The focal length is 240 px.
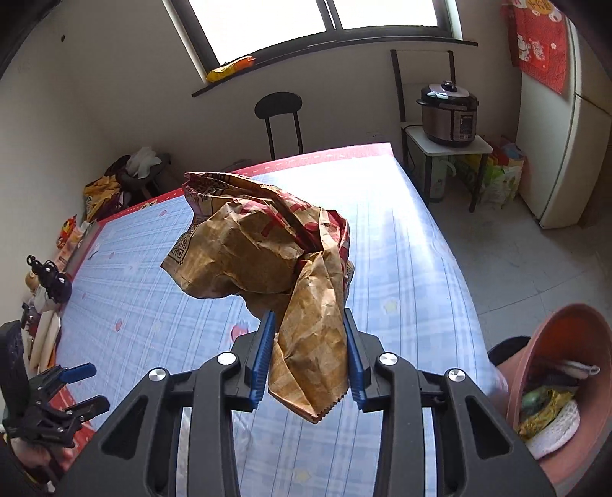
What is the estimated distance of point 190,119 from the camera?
1.078m

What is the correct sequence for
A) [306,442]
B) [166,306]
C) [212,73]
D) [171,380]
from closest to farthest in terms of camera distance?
[171,380], [306,442], [166,306], [212,73]

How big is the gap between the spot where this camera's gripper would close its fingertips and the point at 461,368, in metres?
0.136

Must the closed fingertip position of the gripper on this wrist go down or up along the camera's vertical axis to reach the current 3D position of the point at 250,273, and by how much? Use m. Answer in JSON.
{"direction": "up", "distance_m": 0.026}

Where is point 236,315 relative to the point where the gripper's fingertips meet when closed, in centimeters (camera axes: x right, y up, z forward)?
(-8.6, -4.1, 15.4)

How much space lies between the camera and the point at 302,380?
7.9 cm

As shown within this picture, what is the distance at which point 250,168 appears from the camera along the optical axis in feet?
1.701

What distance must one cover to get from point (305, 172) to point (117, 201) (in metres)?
1.129

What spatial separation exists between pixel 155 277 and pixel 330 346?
0.421m

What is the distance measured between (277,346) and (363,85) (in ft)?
4.259

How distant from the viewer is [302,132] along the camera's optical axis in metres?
1.198

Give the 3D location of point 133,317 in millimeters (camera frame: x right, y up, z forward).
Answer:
(-317, -117, 342)

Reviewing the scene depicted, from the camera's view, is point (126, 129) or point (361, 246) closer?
point (361, 246)

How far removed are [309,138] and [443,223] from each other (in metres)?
0.889

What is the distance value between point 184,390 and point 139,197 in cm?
147.7

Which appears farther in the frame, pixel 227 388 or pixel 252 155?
pixel 252 155

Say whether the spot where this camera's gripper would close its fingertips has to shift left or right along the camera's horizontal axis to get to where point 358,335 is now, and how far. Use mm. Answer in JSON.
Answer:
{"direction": "right", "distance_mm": 21}

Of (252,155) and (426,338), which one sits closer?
(426,338)

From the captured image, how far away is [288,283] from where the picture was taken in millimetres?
123

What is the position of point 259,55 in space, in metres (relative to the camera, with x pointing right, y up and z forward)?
(-0.240, 1.060, 0.905)

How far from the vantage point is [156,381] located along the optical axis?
5.8cm

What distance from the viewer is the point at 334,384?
78mm

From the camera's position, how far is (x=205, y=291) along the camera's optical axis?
0.120 metres

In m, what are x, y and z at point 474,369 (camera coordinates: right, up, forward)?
(0.135, -0.092, 0.134)

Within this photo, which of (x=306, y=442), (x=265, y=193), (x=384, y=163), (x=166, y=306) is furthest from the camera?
(x=384, y=163)

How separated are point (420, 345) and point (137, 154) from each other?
1501 millimetres

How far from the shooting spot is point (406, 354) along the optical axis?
0.182 meters
